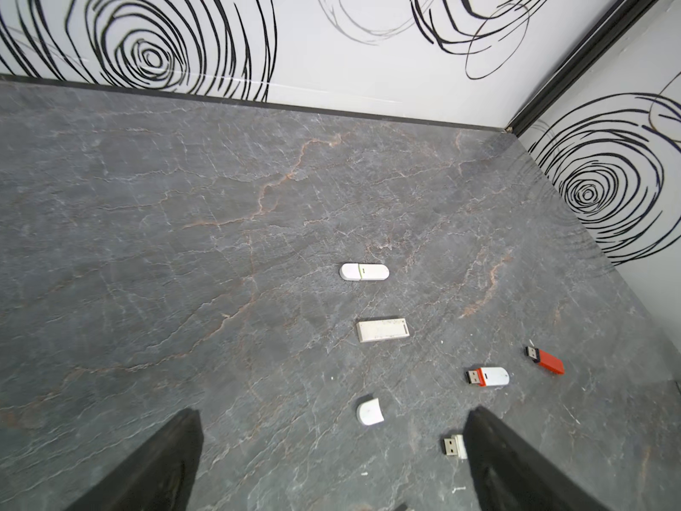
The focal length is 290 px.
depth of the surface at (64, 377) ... 18.6 cm
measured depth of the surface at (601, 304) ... 47.9 cm
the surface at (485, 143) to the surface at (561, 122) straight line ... 21.0 cm
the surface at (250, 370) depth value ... 23.3 cm
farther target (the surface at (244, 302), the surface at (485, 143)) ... the surface at (485, 143)
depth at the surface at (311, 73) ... 43.1 cm
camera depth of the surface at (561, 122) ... 65.6 cm
